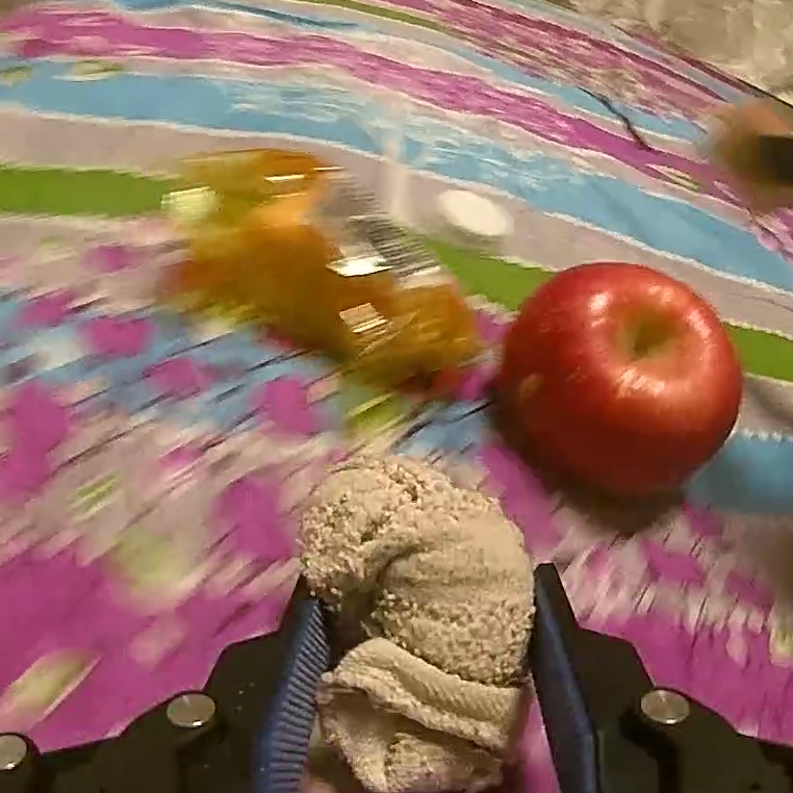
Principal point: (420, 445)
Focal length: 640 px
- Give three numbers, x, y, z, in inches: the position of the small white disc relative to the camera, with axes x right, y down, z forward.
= [0.8, -4.2, 11.6]
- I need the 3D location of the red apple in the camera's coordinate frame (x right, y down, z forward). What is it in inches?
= [2.2, -0.7, 7.1]
